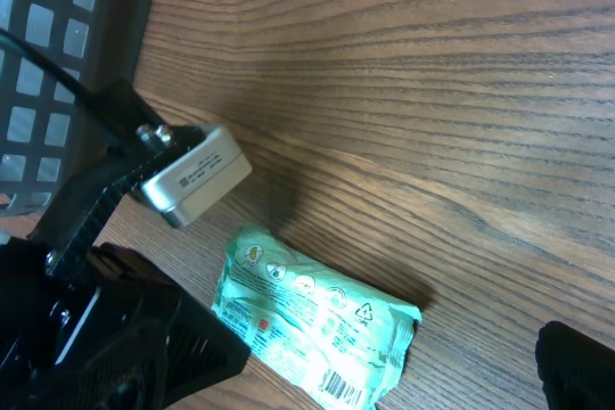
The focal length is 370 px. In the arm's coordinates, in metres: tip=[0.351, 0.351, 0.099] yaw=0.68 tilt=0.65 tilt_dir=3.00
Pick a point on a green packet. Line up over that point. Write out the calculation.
Green packet: at (325, 328)
Where the gripper would land: (458, 278)
Gap right in the image ≈ -0.064 m
Gap up in the image ≈ -0.028 m
Image right, in the arm's axes = (cos(yaw), sin(yaw)) = (cos(0.68), sin(0.68)) = (0.778, 0.629)
Image up, in the arm's axes = (-sin(yaw), cos(yaw)) = (-0.629, 0.778)
Move = gap right * image right + gap up * image up = -0.064 * (0.778, 0.629) + (-0.028) * (-0.629, 0.778) = (-0.032, -0.062) m
Target = tip + move = (0.351, 0.351) + (-0.032, -0.062) = (0.319, 0.289) m
Length of the move = sqrt((-0.032)^2 + (-0.062)^2) = 0.070 m
Lined up before moving (within 0.02 m)? 0.070 >= 0.02, so no
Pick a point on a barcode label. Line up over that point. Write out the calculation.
Barcode label: at (333, 386)
Where the gripper would land: (458, 278)
Gap right in the image ≈ -0.060 m
Gap up in the image ≈ -0.060 m
Image right, in the arm's axes = (cos(yaw), sin(yaw)) = (cos(0.68), sin(0.68)) = (0.778, 0.629)
Image up, in the arm's axes = (-sin(yaw), cos(yaw)) = (-0.629, 0.778)
Move = gap right * image right + gap up * image up = -0.060 * (0.778, 0.629) + (-0.060) * (-0.629, 0.778) = (-0.009, -0.084) m
Target = tip + move = (0.351, 0.351) + (-0.009, -0.084) = (0.342, 0.267) m
Length of the move = sqrt((-0.009)^2 + (-0.084)^2) = 0.084 m
Lined up before moving (within 0.02 m)? 0.084 >= 0.02, so no
